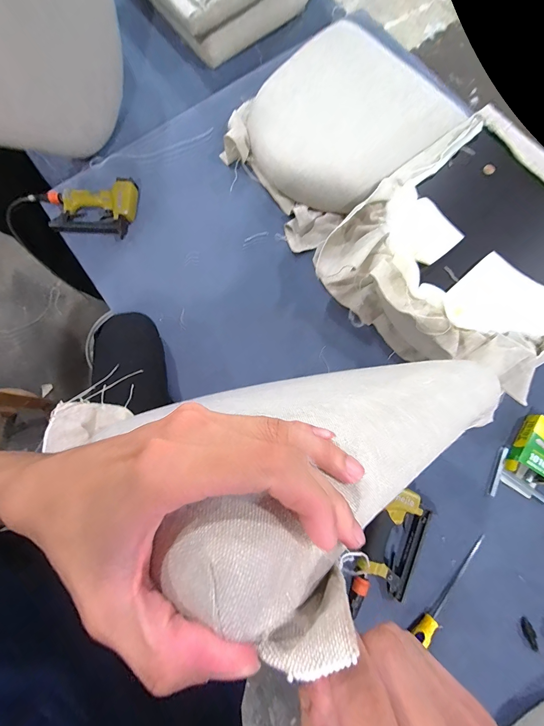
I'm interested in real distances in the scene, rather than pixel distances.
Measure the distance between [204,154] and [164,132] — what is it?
0.444 feet

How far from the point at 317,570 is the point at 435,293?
0.538 metres

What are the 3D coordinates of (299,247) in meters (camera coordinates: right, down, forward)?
(0.067, -0.276, 0.731)

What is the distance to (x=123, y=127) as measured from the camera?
81.8 cm

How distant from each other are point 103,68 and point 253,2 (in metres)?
0.447

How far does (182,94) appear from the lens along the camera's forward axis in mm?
825

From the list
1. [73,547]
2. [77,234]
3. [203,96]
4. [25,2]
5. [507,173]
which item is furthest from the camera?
[203,96]

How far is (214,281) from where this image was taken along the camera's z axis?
72.4 cm

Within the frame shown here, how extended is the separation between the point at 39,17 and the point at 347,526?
0.897 meters

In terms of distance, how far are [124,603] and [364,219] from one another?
647 mm

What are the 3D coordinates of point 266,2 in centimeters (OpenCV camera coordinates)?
(-1.5, -95.2, 80.8)

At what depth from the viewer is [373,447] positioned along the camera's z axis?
188 millimetres

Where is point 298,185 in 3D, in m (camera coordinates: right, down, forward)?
(0.062, -0.416, 0.719)

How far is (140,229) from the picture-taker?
0.746 metres

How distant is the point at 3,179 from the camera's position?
2.434ft

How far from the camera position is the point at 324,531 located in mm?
120

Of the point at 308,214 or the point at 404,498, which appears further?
the point at 308,214

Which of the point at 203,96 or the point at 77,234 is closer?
the point at 77,234

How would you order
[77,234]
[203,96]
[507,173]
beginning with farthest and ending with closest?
1. [203,96]
2. [77,234]
3. [507,173]

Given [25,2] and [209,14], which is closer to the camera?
[25,2]

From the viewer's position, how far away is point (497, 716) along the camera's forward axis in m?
0.541

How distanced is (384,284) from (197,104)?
73.7cm

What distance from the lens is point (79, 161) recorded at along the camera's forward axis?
781 mm
